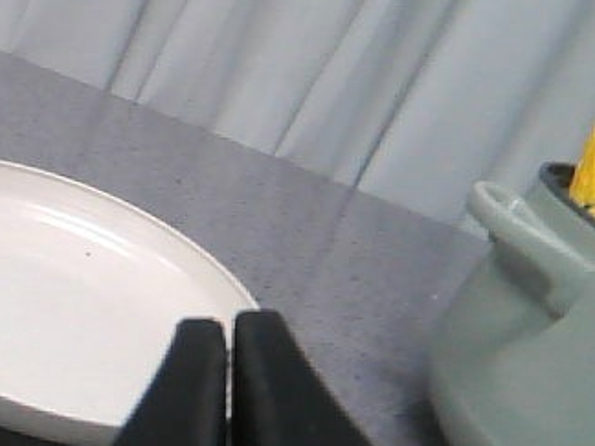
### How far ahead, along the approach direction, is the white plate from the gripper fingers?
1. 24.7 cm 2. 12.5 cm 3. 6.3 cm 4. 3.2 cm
1

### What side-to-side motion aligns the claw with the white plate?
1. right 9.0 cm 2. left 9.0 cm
2

